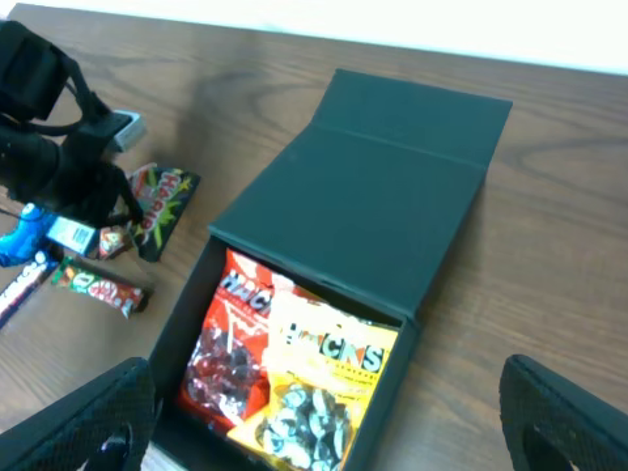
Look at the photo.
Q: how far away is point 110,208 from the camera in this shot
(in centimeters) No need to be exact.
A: Approximately 44 centimeters.
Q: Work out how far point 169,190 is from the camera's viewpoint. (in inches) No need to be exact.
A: Around 20 inches.
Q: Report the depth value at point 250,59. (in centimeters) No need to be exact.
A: That's 56 centimeters.
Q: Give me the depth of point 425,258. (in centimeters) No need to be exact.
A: The depth is 34 centimeters.
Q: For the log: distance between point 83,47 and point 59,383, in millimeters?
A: Estimated: 524 millimeters.
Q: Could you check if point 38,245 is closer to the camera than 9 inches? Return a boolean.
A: False
